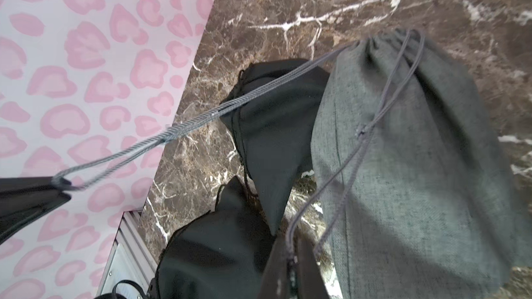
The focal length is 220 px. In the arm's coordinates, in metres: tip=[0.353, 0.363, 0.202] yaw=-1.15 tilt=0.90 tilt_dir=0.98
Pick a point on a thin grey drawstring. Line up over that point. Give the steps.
Thin grey drawstring: pixel (366, 131)
Where the gripper would land: (355, 224)
Error right in the image ~ 0.016 m
Error up in the image ~ 0.063 m
Image right, in the arm's axes = (cos(yaw), sin(yaw)) = (cos(-1.15), sin(-1.15)) = (0.408, -0.913)
Image up, in the arm's axes = (-sin(yaw), cos(yaw)) = (0.913, 0.408)
Move = error right * image right + error up * image up = 0.016 * (0.408, -0.913) + 0.063 * (0.913, 0.408) = (0.064, 0.011) m
Goal = tip + move = (0.353, 0.363) + (0.064, 0.011) = (0.417, 0.374) m
Length of the move = sqrt(0.064**2 + 0.011**2) = 0.065 m
Lined up already (within 0.02 m)? 0.065 >= 0.02, so no
